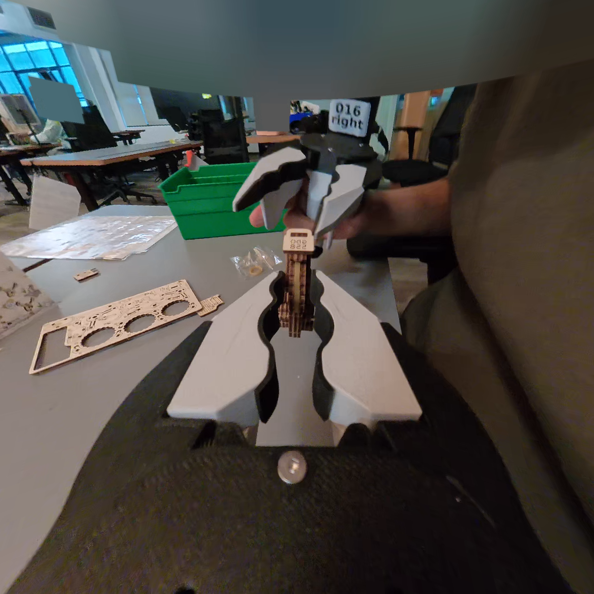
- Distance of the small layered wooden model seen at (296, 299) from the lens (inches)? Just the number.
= 5.5
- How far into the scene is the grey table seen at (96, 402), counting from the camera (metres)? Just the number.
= 0.214
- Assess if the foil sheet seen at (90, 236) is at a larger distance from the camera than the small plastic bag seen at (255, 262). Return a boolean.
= true
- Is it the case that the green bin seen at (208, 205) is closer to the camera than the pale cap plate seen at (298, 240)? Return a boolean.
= false
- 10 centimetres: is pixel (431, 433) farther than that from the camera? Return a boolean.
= false
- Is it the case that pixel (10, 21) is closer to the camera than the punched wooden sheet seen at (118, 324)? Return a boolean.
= false
